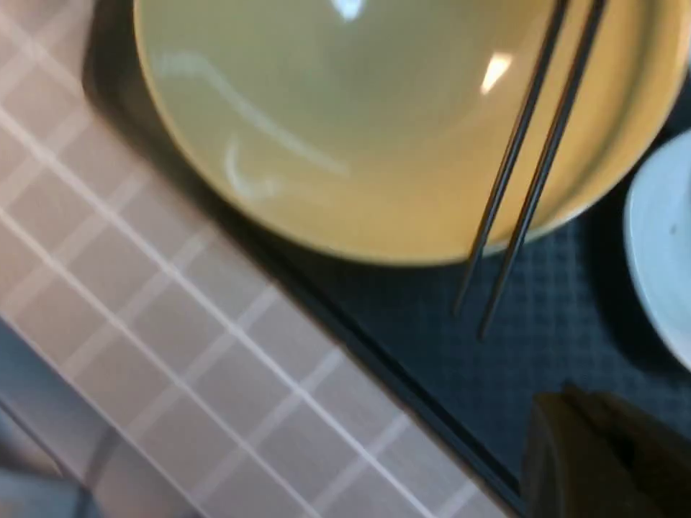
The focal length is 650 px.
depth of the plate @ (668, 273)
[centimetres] ~32.6 cm
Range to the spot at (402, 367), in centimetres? ~33.6 cm
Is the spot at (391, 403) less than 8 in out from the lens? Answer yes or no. No
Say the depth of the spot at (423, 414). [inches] ~13.1 in
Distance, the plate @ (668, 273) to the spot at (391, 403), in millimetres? ~152 mm
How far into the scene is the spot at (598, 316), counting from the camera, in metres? ~0.332 m
